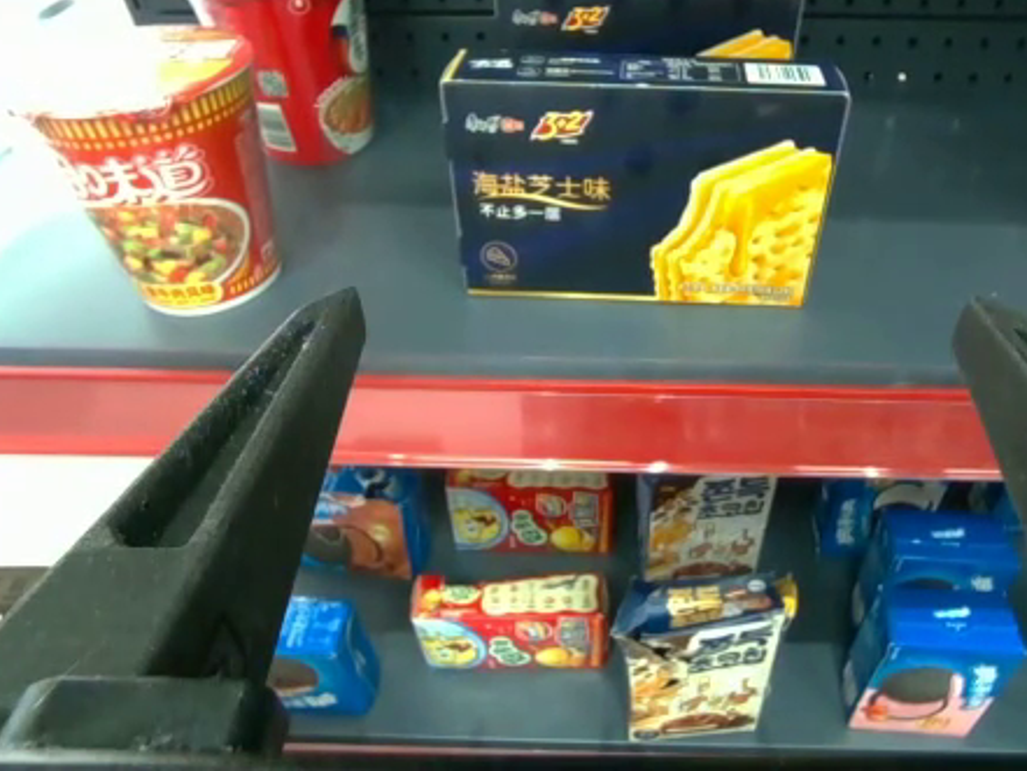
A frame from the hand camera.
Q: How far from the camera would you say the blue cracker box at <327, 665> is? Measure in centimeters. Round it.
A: 56 cm
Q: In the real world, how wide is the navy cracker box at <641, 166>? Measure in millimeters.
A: 102 mm
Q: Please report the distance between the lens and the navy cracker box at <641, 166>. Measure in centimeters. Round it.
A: 30 cm
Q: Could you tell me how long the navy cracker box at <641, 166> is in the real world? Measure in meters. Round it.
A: 0.15 m
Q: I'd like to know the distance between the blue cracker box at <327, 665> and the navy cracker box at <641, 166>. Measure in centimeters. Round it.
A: 45 cm
